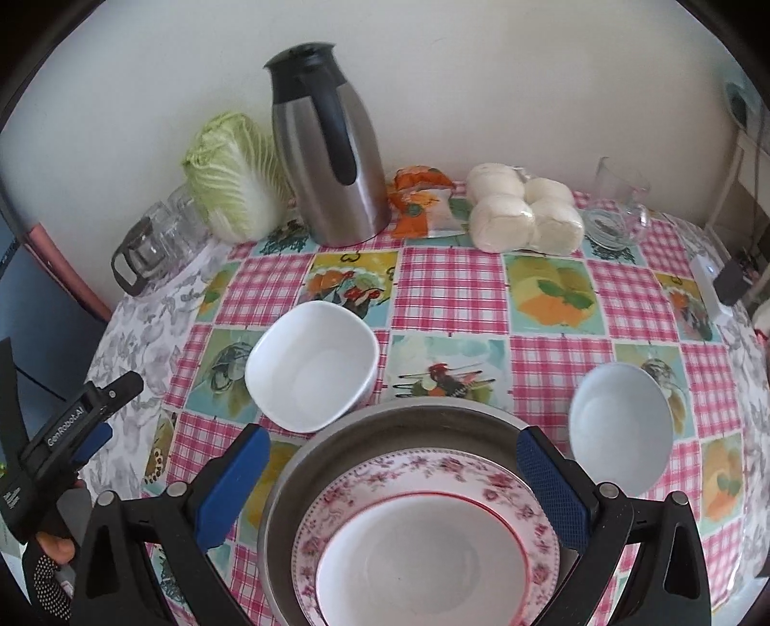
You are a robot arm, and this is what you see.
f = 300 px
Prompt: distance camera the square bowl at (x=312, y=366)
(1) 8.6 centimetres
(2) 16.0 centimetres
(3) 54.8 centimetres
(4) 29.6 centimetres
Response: 4

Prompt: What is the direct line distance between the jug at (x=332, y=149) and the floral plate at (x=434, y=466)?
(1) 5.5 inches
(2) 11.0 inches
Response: 2

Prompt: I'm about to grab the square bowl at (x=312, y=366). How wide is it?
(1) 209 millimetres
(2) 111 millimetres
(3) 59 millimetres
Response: 2

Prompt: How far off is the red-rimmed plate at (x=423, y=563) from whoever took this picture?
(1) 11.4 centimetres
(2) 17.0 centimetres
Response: 2

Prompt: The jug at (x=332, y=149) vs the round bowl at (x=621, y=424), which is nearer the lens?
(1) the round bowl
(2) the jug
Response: 1

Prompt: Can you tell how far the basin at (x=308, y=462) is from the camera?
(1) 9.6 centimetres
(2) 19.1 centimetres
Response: 2

